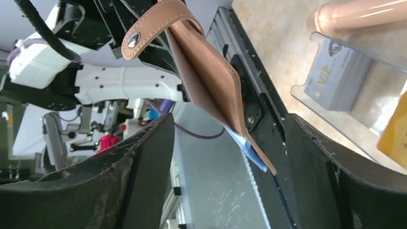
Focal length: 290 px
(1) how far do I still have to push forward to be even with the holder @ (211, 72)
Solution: 33 mm
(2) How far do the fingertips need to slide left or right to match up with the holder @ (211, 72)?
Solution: left by 11 mm
